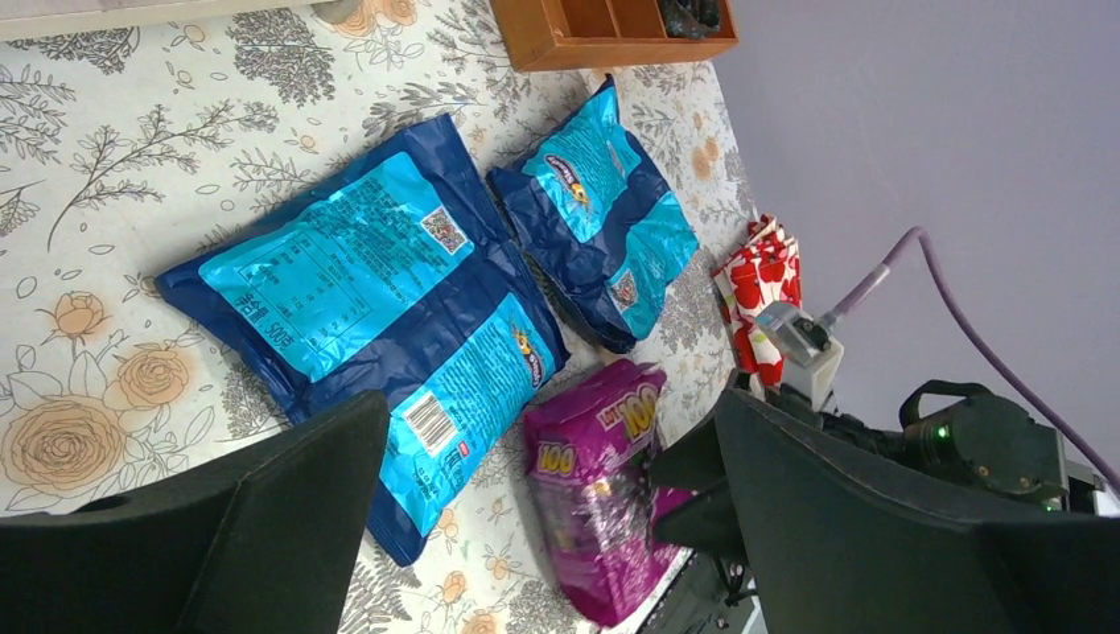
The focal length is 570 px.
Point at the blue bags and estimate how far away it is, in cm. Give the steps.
Location: (357, 292)
Edges: (297, 196), (503, 432)
Apparent size = √((503 − 297)² + (432 − 196)²) = 313 px
True size ≈ 18.2 cm
Depth = focal length × true size ÷ apparent size = 570 × 18.2 ÷ 313 = 33.1 cm
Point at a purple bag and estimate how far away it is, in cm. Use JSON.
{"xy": [600, 490], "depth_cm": 37.6}
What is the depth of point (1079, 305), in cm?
64.6
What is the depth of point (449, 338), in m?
0.334
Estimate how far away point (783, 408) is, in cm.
37.1
